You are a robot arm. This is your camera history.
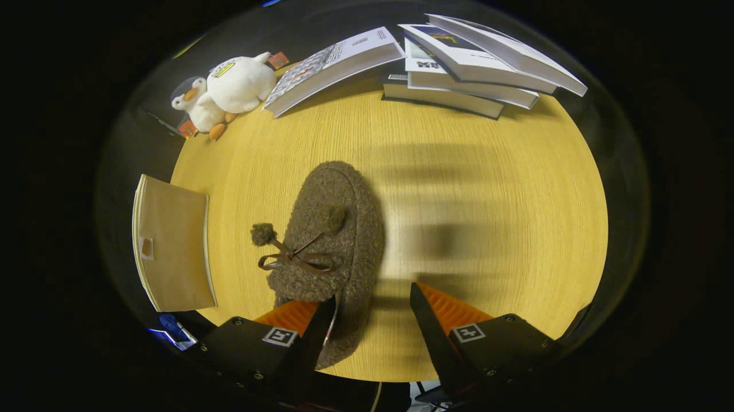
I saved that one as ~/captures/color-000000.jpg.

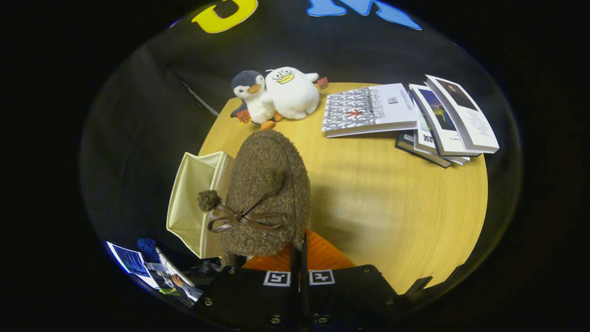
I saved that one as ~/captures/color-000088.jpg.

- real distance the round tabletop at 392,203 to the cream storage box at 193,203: 21 in
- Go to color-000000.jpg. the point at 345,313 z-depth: 5 in
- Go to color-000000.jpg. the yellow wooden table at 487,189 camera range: 7 in
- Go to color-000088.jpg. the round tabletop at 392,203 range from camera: 11 in
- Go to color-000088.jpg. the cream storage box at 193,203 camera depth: 15 in
